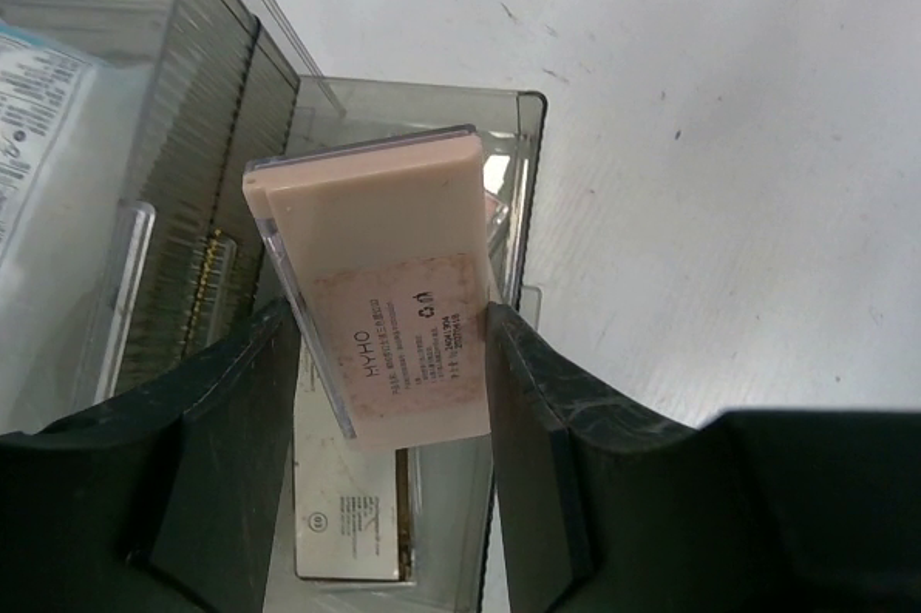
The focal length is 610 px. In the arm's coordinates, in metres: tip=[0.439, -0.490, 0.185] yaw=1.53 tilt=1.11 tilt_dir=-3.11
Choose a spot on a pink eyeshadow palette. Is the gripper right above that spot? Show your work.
Pink eyeshadow palette: at (382, 277)
Going straight down, the gripper lands at: (393, 316)
Offset right in the picture ~ 0.001 m
Offset up in the picture ~ 0.007 m
Picture right, in the arm's axes = (cos(yaw), sin(yaw)) = (cos(1.53), sin(1.53)) = (0.041, 0.999)
Picture up, in the arm's axes = (-sin(yaw), cos(yaw)) = (-0.999, 0.041)
Move = offset right * picture right + offset up * picture up = 0.001 * (0.041, 0.999) + 0.007 * (-0.999, 0.041) = (-0.007, 0.001) m
Goal = tip + move = (0.439, -0.490) + (-0.007, 0.001) = (0.432, -0.489) m
Length of the move = sqrt((-0.007)**2 + 0.001**2) = 0.007 m
Lined up (within 0.02 m)? 0.007 < 0.02, so yes
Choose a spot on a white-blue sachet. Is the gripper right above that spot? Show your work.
White-blue sachet: at (2, 196)
Going straight down, the gripper lands at: (393, 316)
Offset right in the picture ~ -0.118 m
Offset up in the picture ~ 0.037 m
Picture right, in the arm's axes = (cos(yaw), sin(yaw)) = (cos(1.53), sin(1.53)) = (0.041, 0.999)
Picture up, in the arm's axes = (-sin(yaw), cos(yaw)) = (-0.999, 0.041)
Move = offset right * picture right + offset up * picture up = -0.118 * (0.041, 0.999) + 0.037 * (-0.999, 0.041) = (-0.042, -0.116) m
Goal = tip + move = (0.439, -0.490) + (-0.042, -0.116) = (0.397, -0.606) m
Length of the move = sqrt((-0.042)**2 + (-0.116)**2) = 0.123 m
Lined up (within 0.02 m)? 0.123 >= 0.02, so no
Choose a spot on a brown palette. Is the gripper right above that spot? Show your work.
Brown palette: at (351, 511)
Going straight down, the gripper lands at: (393, 316)
Offset right in the picture ~ -0.041 m
Offset up in the picture ~ -0.070 m
Picture right, in the arm's axes = (cos(yaw), sin(yaw)) = (cos(1.53), sin(1.53)) = (0.041, 0.999)
Picture up, in the arm's axes = (-sin(yaw), cos(yaw)) = (-0.999, 0.041)
Move = offset right * picture right + offset up * picture up = -0.041 * (0.041, 0.999) + (-0.070) * (-0.999, 0.041) = (0.068, -0.044) m
Goal = tip + move = (0.439, -0.490) + (0.068, -0.044) = (0.507, -0.534) m
Length of the move = sqrt(0.068**2 + (-0.044)**2) = 0.081 m
Lined up (within 0.02 m)? 0.081 >= 0.02, so no
